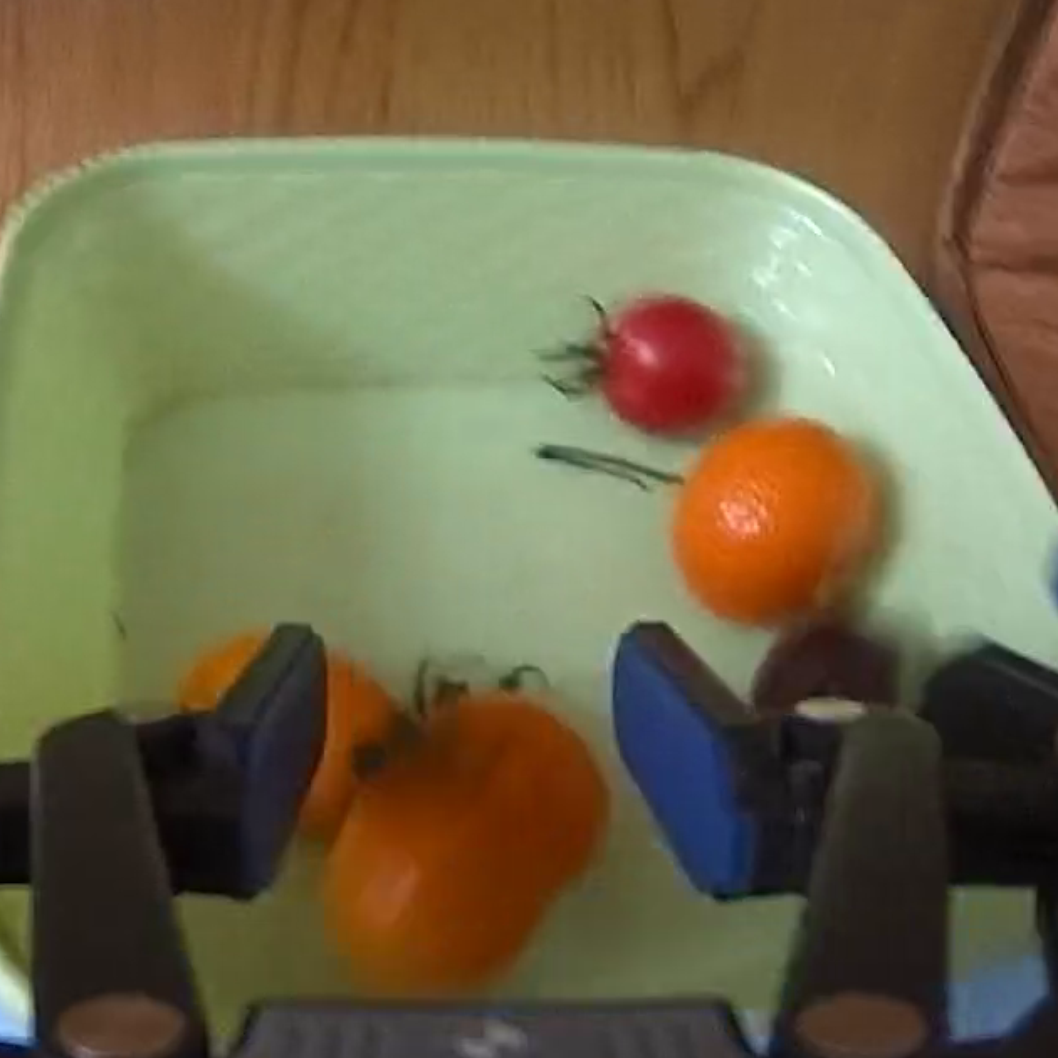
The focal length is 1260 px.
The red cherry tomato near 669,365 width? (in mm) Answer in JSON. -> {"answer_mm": 32}
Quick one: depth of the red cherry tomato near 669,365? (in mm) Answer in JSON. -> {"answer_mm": 249}
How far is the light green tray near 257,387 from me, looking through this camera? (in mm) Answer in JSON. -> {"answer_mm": 258}
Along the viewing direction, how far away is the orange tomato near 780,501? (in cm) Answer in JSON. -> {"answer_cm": 21.6}
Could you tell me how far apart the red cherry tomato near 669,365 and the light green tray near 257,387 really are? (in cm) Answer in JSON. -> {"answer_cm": 8.5}
